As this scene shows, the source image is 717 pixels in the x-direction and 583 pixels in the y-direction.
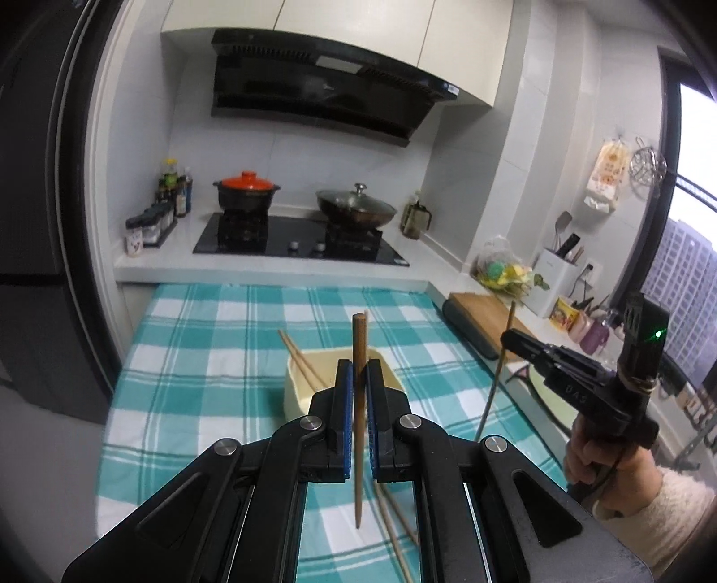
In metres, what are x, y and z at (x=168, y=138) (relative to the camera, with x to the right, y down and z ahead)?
(-0.783, -0.659, 0.814)

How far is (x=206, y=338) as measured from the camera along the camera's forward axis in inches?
21.25

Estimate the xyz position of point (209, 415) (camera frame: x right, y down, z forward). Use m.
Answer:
(-0.248, 0.201, 0.390)

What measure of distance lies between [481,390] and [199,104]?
143.6cm

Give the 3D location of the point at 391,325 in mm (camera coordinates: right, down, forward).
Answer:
(96, 79, 752)

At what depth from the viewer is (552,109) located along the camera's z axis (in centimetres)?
72.2

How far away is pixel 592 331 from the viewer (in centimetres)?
73.4

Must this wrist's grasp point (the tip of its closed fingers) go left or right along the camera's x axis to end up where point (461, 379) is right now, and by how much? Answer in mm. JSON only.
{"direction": "right", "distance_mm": 257}

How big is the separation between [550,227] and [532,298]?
0.301 m

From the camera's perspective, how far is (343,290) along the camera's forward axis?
84.1 centimetres

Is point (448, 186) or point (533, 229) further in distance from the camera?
point (448, 186)

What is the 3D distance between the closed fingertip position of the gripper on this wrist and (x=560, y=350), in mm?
231

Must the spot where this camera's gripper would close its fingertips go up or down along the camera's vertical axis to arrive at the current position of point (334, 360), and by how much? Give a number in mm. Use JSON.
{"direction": "down", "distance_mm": 69}

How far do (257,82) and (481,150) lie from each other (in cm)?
91.3

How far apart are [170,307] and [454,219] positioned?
1112 mm

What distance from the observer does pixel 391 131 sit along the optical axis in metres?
1.060

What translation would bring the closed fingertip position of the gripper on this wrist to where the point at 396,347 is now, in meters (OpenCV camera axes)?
(0.100, 0.091, 0.545)

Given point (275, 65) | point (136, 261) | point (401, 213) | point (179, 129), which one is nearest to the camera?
point (136, 261)

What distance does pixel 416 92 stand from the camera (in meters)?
0.857

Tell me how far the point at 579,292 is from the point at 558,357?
0.926m

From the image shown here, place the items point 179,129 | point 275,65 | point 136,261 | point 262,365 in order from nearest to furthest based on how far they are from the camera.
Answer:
1. point 262,365
2. point 136,261
3. point 275,65
4. point 179,129

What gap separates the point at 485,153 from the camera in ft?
3.008

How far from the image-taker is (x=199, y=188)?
1021 mm

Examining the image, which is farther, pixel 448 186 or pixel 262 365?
pixel 448 186

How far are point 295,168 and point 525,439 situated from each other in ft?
4.219

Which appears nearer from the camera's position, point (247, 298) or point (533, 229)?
point (247, 298)

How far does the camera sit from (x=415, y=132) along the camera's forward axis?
46.54 inches
